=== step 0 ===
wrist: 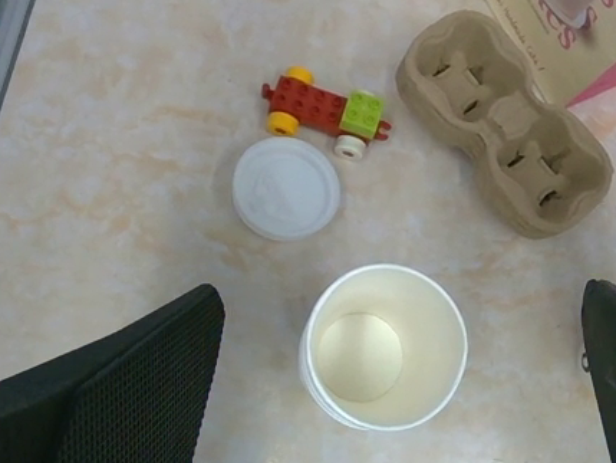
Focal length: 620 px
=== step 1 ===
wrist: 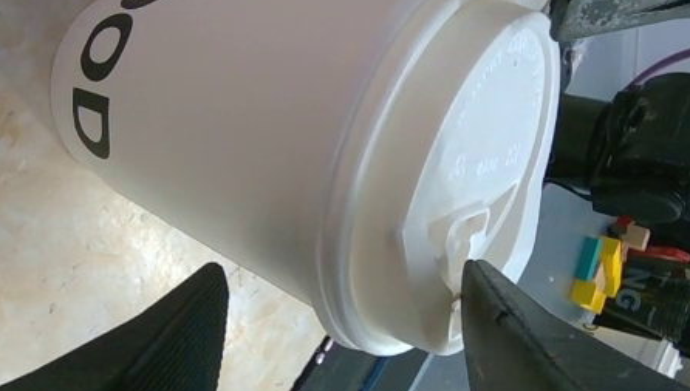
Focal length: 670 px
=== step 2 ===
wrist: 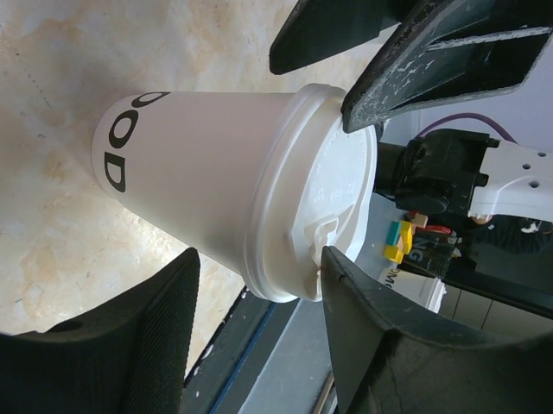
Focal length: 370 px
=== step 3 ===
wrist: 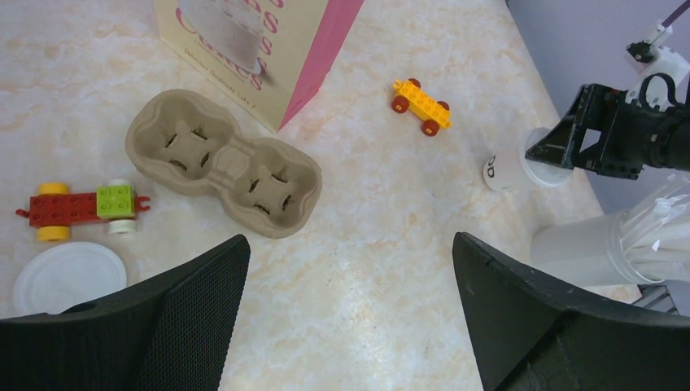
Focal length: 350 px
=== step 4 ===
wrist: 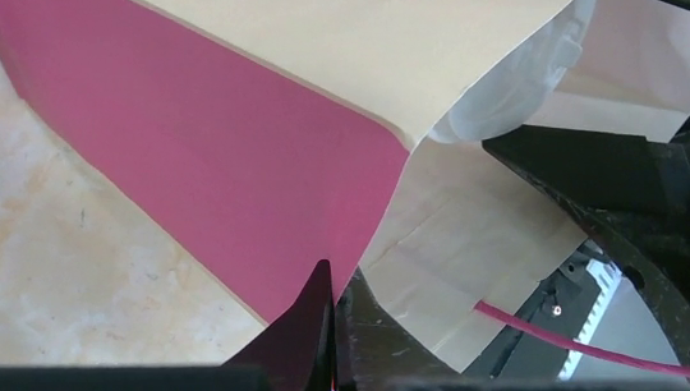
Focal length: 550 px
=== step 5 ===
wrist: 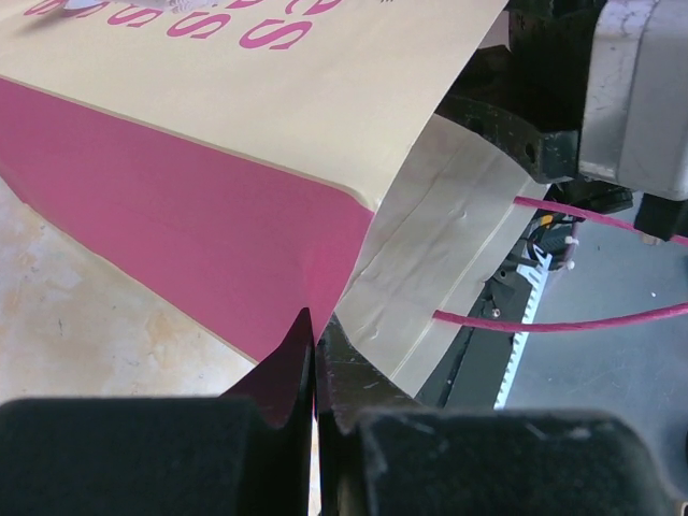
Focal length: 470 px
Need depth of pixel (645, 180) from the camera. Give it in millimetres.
103 mm.
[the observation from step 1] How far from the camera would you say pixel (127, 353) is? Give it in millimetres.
93 mm.
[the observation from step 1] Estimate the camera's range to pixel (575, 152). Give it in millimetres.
438 mm.
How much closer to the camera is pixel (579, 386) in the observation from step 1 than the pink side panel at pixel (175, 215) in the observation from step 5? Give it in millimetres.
62 mm.
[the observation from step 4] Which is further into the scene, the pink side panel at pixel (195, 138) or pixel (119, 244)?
Pixel (119, 244).
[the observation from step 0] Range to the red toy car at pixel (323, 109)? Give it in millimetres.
560 mm.
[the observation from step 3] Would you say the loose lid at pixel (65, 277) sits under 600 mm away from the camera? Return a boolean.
True
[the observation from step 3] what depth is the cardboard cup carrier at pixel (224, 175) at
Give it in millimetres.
393 mm.
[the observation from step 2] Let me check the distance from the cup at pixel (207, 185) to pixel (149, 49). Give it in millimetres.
106 mm.
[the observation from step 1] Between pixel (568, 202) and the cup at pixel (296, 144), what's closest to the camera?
The cup at pixel (296, 144).
